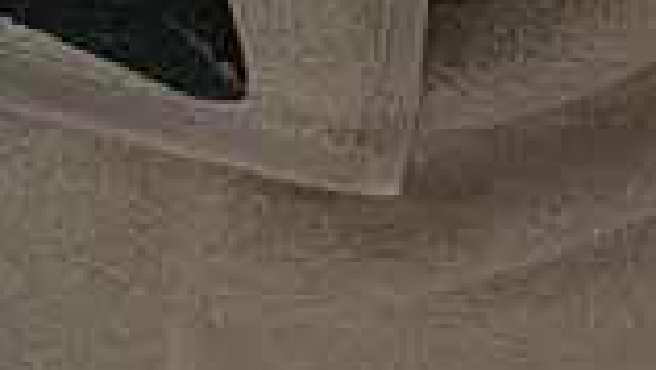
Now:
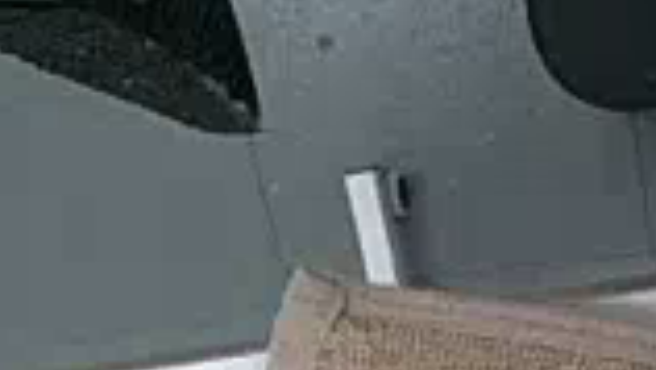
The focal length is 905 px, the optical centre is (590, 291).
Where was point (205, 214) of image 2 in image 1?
out of view
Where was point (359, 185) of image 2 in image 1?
out of view
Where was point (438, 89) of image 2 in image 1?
out of view
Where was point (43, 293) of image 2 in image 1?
out of view
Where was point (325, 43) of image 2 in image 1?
out of view
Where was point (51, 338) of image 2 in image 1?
out of view
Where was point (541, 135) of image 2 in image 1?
out of view
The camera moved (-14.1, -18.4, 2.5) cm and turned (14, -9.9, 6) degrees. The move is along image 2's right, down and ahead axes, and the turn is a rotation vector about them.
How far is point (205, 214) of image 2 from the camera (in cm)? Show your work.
Same point in image 1: out of view, so can't triangulate
Estimated depth ≈ 99.7 cm
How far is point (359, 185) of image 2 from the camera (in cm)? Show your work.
Same point in image 1: out of view, so can't triangulate
Estimated depth ≈ 92.2 cm
